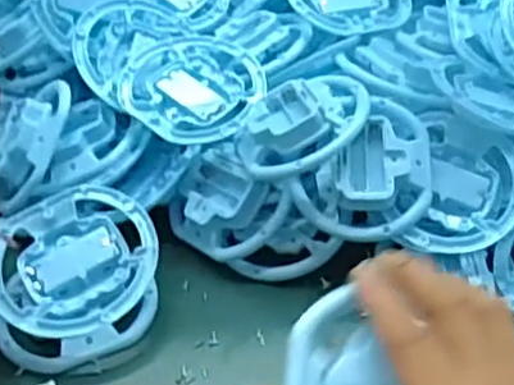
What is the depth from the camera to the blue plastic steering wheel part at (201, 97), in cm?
56.4
